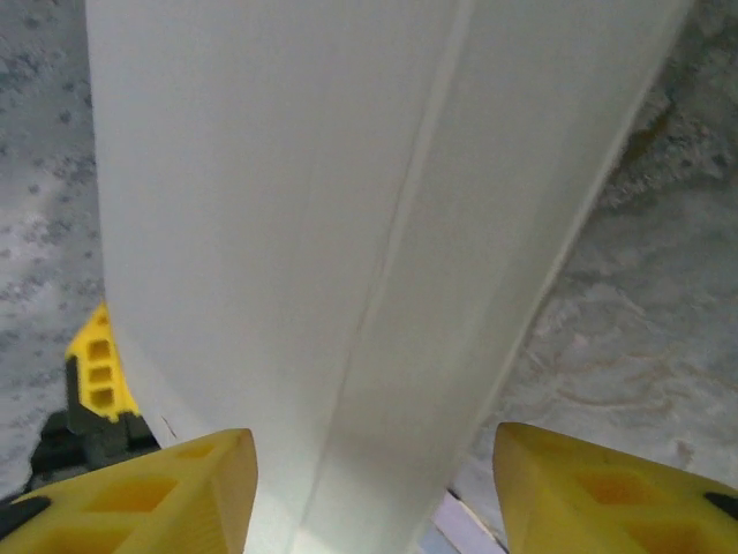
What's the distance from my viewpoint to the point at <487, 431> (centimetres)? Roughly is fine. -> Roughly 29 cm from the viewpoint.
What's the distance from my viewpoint to the point at <138, 447> (centimetres)? Roughly is fine. -> Roughly 23 cm from the viewpoint.
What's the distance from my viewpoint to the point at <157, 473> (centimetres)? Roughly is fine. -> Roughly 7 cm from the viewpoint.
What's the distance from my viewpoint to the point at <24, 411> (centimetres)? Roughly is fine. -> Roughly 67 cm from the viewpoint.
What's the distance from my viewpoint to the point at <46, 80> (centimetres)? Roughly is fine. -> Roughly 42 cm from the viewpoint.
What's the distance from my viewpoint to the point at <659, 171> (centimetres)? Roughly is fine. -> Roughly 11 cm from the viewpoint.
